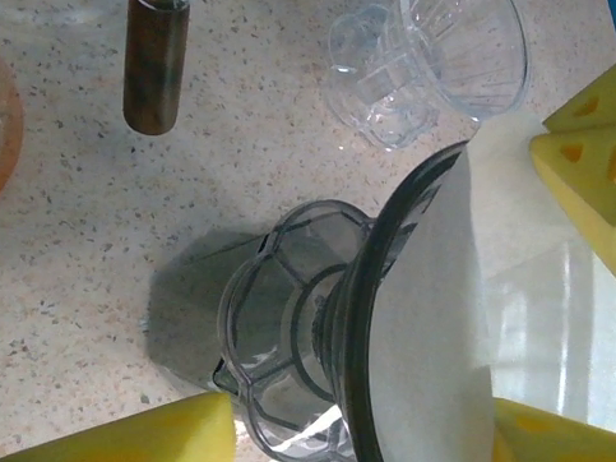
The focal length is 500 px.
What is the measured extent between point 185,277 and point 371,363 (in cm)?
17.4

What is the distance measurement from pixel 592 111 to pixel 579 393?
85 mm

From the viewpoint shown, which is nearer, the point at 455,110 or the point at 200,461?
the point at 200,461

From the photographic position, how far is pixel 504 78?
296 millimetres

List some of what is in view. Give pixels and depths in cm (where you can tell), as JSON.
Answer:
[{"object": "dripper", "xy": [277, 332]}, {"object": "filter", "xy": [439, 317], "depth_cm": 8.9}]

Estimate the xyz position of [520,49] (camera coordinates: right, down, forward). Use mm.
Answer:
(130, -111, 295)

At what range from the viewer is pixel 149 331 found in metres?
0.241

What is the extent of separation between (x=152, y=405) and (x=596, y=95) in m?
0.220

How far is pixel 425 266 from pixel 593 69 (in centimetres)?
52.9

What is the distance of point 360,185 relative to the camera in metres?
0.319

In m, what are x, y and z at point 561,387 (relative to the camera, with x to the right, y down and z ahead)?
(0.076, 0.047, 0.142)

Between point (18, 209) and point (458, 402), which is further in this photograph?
point (18, 209)

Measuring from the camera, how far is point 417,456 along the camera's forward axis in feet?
0.288

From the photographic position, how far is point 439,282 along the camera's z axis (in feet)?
0.297

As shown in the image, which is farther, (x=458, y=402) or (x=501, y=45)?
(x=501, y=45)

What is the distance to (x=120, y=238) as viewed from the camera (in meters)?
0.239

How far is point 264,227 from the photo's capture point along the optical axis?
279 millimetres

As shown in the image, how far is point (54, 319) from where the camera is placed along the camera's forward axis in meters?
0.221
